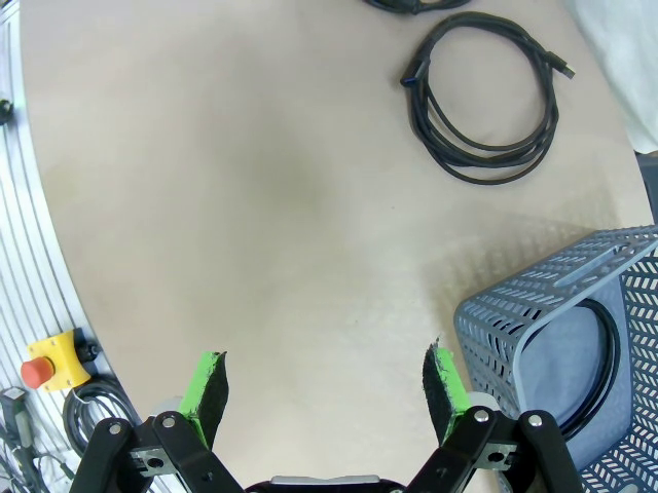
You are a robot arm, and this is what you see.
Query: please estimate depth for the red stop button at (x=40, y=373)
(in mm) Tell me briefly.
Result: Estimated at 350 mm.
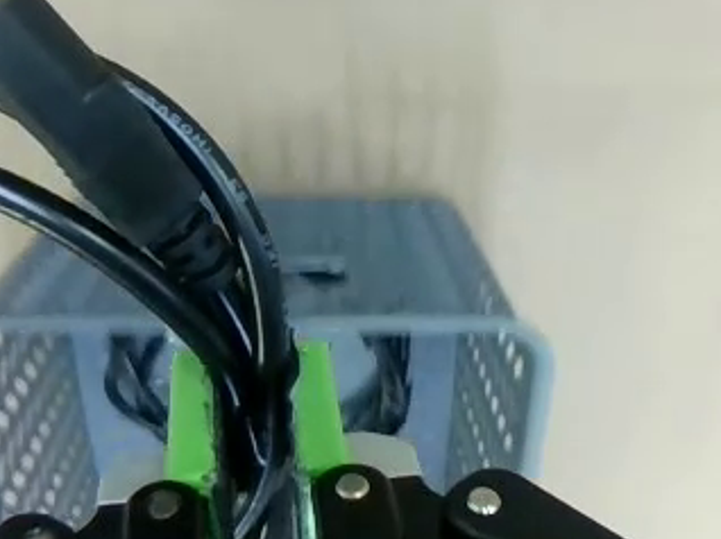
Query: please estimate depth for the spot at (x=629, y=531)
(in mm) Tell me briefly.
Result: Estimated at 504 mm.
